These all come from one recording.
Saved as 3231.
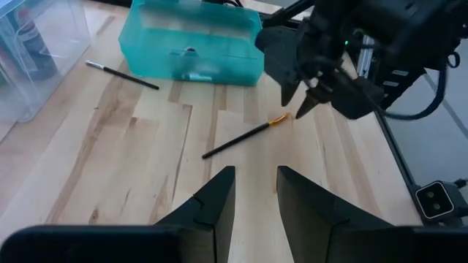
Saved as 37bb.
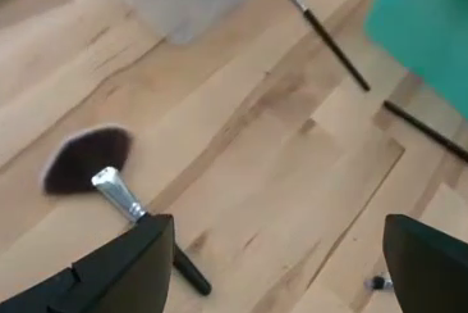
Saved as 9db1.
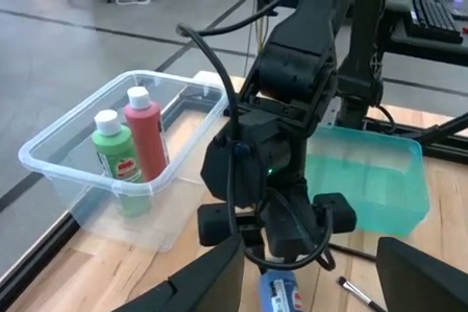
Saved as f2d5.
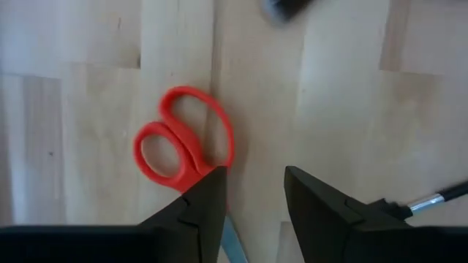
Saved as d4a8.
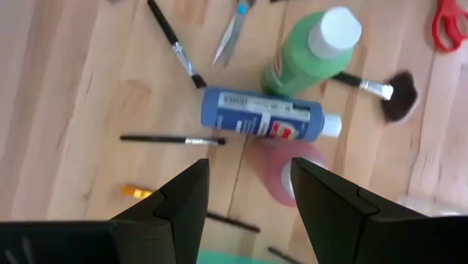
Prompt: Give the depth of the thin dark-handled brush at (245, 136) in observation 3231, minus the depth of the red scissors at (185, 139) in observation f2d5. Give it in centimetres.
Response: 25.0 cm.

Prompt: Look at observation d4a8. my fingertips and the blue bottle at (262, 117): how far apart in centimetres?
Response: Approximately 15.5 cm.

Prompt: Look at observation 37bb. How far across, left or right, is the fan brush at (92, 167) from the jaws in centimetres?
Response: Left 12.2 cm.

